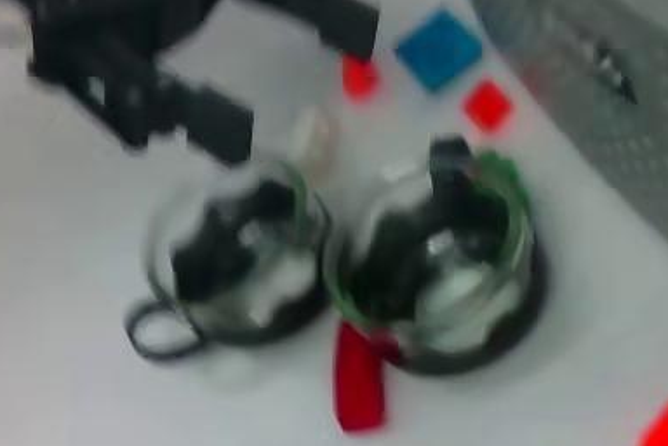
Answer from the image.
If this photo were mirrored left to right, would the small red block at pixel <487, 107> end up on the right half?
no
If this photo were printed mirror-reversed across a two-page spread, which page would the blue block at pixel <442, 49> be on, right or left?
left
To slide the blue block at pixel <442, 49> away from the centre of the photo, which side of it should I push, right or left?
left
